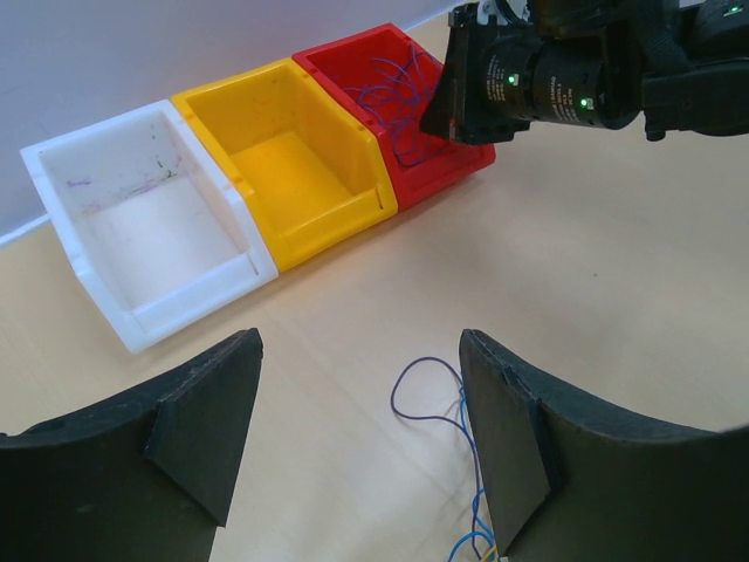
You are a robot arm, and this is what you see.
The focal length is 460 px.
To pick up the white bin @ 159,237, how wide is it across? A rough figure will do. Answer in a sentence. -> The physical width of the white bin @ 159,237 comes out to 5 inches.
